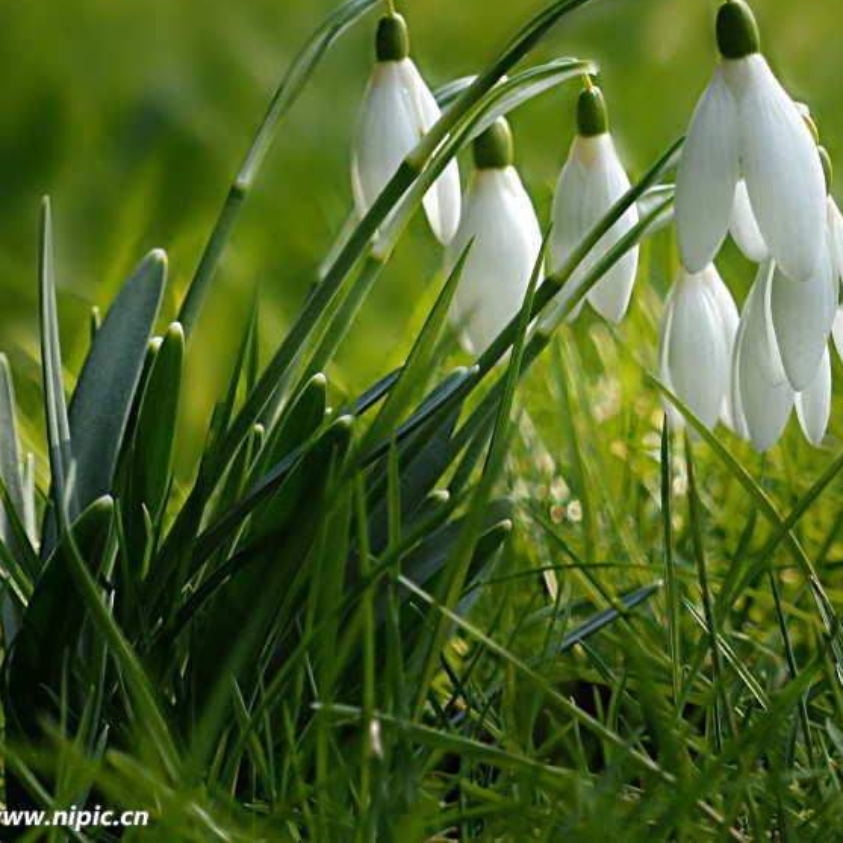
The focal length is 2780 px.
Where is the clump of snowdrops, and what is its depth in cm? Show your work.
Pixel: (404, 457)
Opposite edges: (8, 699), (789, 97)
Apparent span = √((789 − 8)² + (699 − 97)²) = 986 px
Physical span ≈ 10.9 cm
Distance from the camera = focal length × physical span ÷ apparent span = 2780 × 10.9 ÷ 986 = 30.7 cm
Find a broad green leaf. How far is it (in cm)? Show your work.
Pixel: (111, 382)
Opposite edges: (68, 521), (155, 251)
Apparent span = √((155 − 68)² + (521 − 251)²) = 284 px
Physical span ≈ 3.3 cm
Distance from the camera = focal length × physical span ÷ apparent span = 2780 × 3.3 ÷ 284 = 32.3 cm
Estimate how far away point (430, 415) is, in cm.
30.8
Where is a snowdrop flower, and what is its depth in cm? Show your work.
Pixel: (804, 336)
Opposite edges: (757, 448), (828, 159)
Apparent span = √((828 − 757)² + (448 − 159)²) = 298 px
Physical span ≈ 3.3 cm
Distance from the camera = focal length × physical span ÷ apparent span = 2780 × 3.3 ÷ 298 = 30.8 cm
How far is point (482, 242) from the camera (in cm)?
30.8
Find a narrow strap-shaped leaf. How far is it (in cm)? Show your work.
Pixel: (50, 377)
Opposite edges: (44, 200), (53, 544)
Apparent span = √((53 − 44)² + (544 − 200)²) = 344 px
Physical span ≈ 3.8 cm
Distance from the camera = focal length × physical span ÷ apparent span = 2780 × 3.8 ÷ 344 = 30.7 cm
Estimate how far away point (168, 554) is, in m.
0.305
